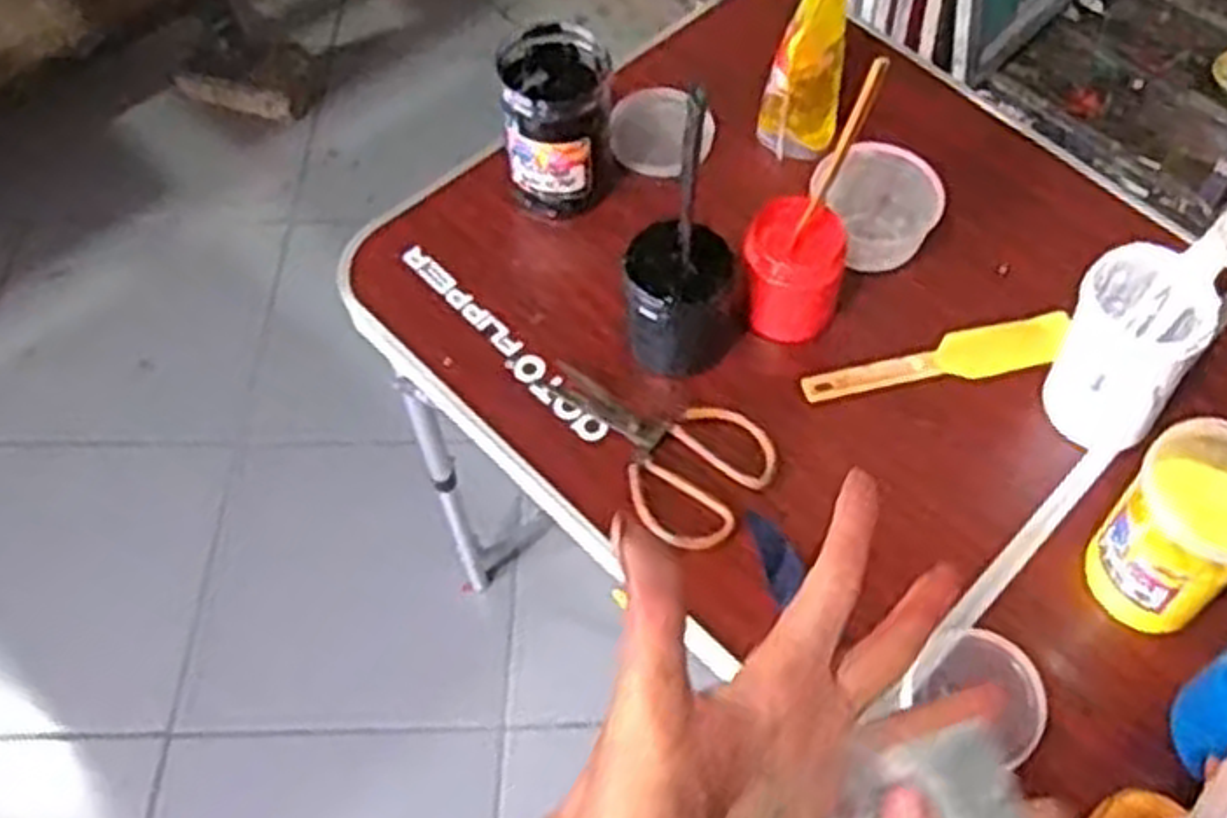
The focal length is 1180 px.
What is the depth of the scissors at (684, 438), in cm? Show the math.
Edges: (549, 387), (736, 525)
True span parallel to the image plane ≈ 18.5 cm
Apparent span = √((736 - 549)² + (525 - 387)²) = 232 px
Distance = focal length × true span / apparent span = 1180 × 18.5 / 232 = 94.1 cm
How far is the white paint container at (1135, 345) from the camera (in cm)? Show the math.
Edges: (1164, 246), (1091, 449)
True span parallel to the image plane ≈ 17.0 cm
Apparent span = √((1164 - 1091)² + (449 - 246)²) = 216 px
Distance = focal length × true span / apparent span = 1180 × 17.0 / 216 = 92.9 cm
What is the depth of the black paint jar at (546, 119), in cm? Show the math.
Edges: (547, 22), (571, 215)
True span parallel to the image plane ≈ 17.1 cm
Apparent span = √((571 - 547)² + (215 - 22)²) = 194 px
Distance = focal length × true span / apparent span = 1180 × 17.1 / 194 = 104.0 cm
